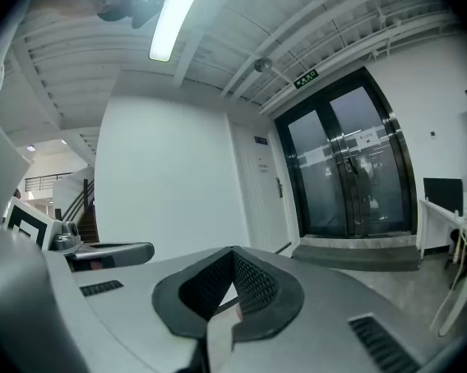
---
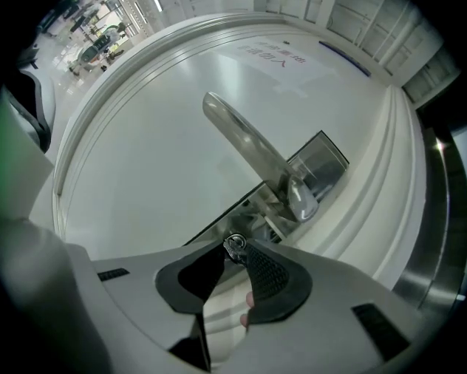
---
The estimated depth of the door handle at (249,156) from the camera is 0.08 meters.
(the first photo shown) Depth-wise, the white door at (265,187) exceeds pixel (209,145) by 0.46 meters.
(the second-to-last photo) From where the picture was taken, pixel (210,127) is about 1.36 meters away.
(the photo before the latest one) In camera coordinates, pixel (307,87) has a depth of 1.61 meters.
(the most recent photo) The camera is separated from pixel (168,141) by 0.16 meters.
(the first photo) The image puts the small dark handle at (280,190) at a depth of 1.97 meters.
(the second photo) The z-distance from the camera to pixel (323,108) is 0.14 meters.
